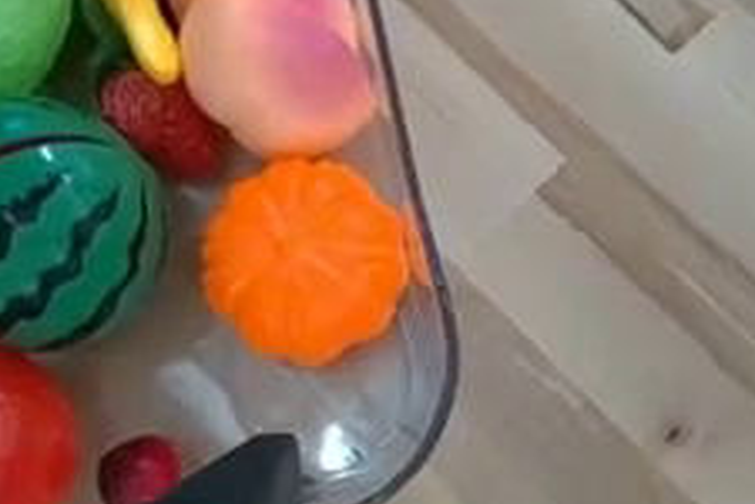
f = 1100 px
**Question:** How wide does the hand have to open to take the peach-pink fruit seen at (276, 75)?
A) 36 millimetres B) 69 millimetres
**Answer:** A) 36 millimetres

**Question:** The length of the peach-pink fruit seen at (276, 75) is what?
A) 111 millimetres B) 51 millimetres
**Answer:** B) 51 millimetres

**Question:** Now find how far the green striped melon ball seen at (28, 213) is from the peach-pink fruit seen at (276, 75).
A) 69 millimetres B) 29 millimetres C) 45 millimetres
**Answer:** A) 69 millimetres

